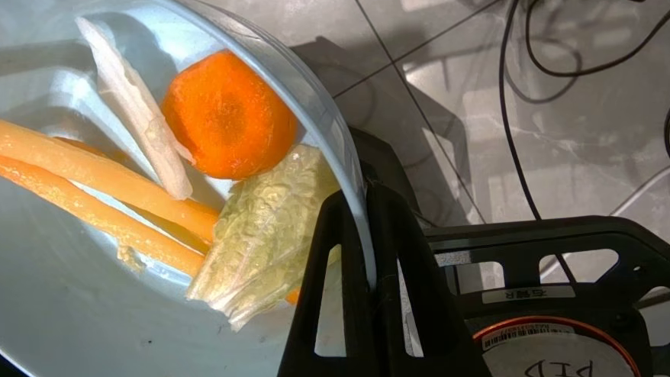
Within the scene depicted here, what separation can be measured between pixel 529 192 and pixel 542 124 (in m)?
0.11

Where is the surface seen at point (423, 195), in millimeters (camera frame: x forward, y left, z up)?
(763, -138, -12)

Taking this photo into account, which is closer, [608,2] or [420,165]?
[608,2]

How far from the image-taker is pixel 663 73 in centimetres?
63.2

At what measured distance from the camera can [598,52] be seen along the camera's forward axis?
63.1 cm

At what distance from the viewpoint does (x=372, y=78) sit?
69.0 centimetres

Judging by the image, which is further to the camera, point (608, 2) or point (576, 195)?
point (576, 195)

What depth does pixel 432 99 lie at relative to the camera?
2.264ft

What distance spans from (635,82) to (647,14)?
83mm

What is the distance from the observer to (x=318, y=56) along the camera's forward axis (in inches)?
27.08

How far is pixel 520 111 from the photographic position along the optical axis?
68.1cm

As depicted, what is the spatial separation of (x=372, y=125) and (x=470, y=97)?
0.458 feet

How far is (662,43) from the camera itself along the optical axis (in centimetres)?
61.6

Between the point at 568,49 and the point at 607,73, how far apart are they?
0.202ft

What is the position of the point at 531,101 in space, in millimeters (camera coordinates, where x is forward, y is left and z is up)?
(672, -265, 116)

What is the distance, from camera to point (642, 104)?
653 millimetres
